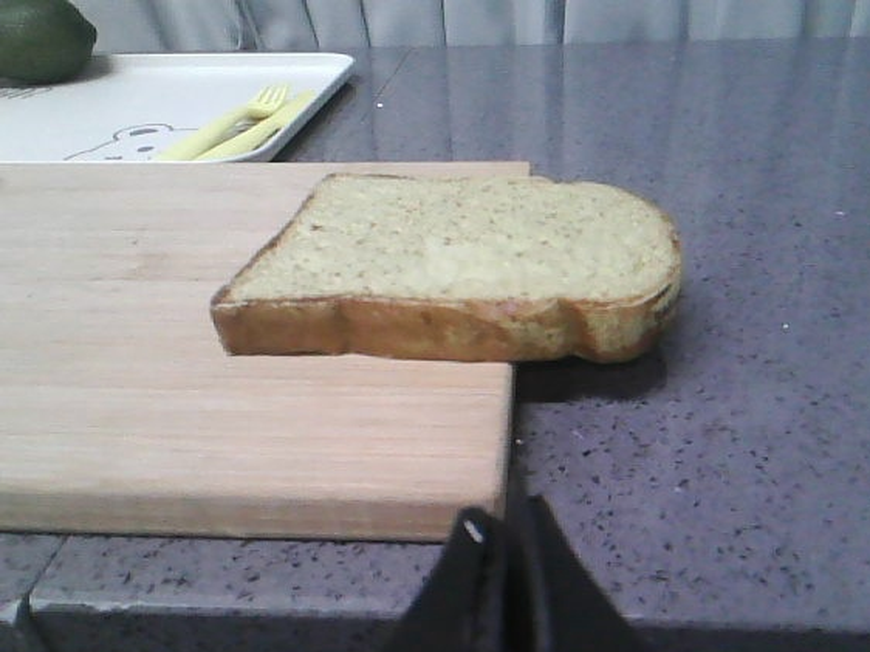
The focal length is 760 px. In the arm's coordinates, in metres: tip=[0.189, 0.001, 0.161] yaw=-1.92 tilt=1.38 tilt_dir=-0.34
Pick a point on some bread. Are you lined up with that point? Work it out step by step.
Bread: at (463, 265)
Where the gripper would land if it went straight down: below the image
Error right in the image ≈ -0.013 m
Error up in the image ≈ 0.141 m
Image right, in the arm's axes = (cos(yaw), sin(yaw)) = (cos(-1.92), sin(-1.92)) = (-0.342, -0.940)
Image up, in the arm's axes = (-sin(yaw), cos(yaw)) = (0.940, -0.342)
Move = error right · image right + error up · image up = -0.013 · (-0.342, -0.940) + 0.141 · (0.940, -0.342) = (0.137, -0.036) m
New position = tip + move = (0.189, 0.001) + (0.137, -0.036) = (0.326, -0.035) m
Length of the move = √(0.137² + (-0.036)²) = 0.142 m
Lined up (within 0.02 m)? 0.142 ≥ 0.02, so no
